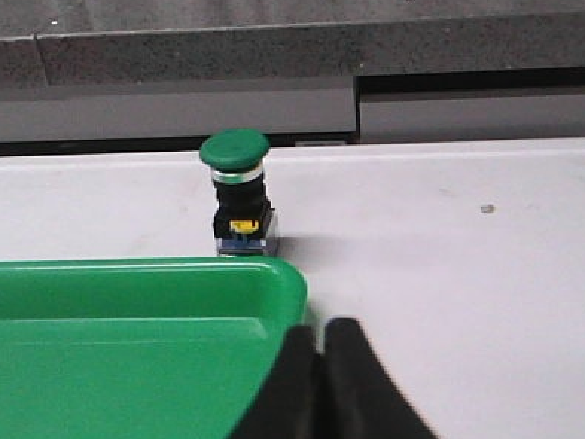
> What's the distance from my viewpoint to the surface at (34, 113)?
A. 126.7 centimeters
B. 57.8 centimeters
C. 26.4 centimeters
B. 57.8 centimeters
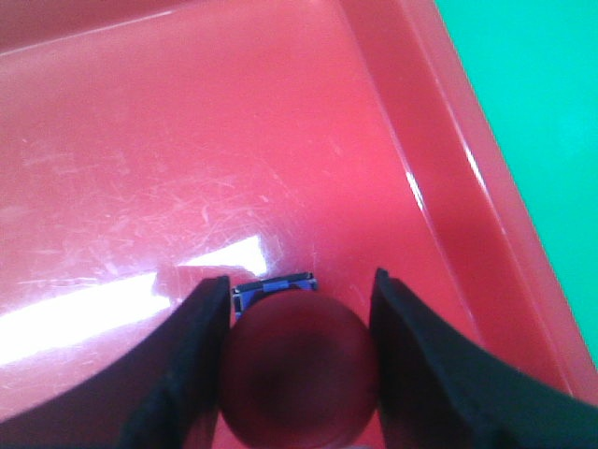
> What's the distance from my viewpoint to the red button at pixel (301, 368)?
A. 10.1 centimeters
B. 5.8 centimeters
A. 10.1 centimeters
